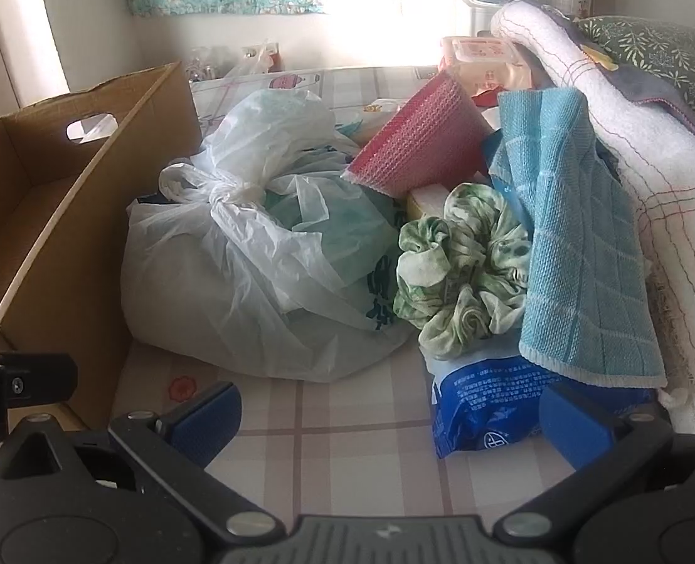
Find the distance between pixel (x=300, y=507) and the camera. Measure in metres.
0.233 m

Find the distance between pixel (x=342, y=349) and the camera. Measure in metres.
0.285 m

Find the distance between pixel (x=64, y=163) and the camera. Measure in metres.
0.536 m

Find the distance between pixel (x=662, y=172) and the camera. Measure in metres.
0.312 m

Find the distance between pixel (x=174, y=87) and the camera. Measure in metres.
0.443 m

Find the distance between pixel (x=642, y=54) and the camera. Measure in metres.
0.443 m

